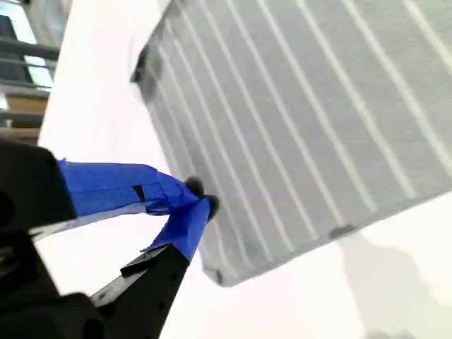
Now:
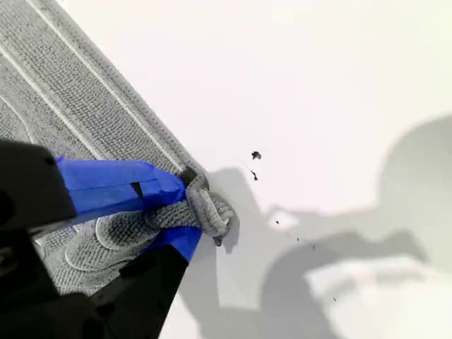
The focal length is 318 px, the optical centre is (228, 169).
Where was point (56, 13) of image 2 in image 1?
out of view
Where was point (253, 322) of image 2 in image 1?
out of view
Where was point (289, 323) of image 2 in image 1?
out of view
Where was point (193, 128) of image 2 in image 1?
out of view
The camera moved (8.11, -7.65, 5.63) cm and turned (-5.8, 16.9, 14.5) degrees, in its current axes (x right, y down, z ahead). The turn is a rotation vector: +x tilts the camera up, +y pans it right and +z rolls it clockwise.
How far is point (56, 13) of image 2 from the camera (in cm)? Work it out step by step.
Same point in image 1: out of view, so can't triangulate
Depth by eye: about 14.4 cm
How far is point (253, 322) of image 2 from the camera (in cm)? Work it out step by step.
Same point in image 1: out of view, so can't triangulate
Depth by eye: about 15.3 cm
